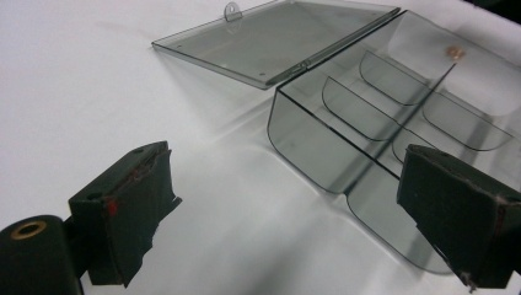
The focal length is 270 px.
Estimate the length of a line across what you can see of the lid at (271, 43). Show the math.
Real size ≈ 15.0 cm
Edge pixels: (159, 50), (355, 39)
Size in the image = √((355 − 159)² + (50 − 39)²) = 196 px
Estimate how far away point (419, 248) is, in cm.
14.3
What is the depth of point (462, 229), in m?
0.067
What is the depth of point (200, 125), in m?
0.173
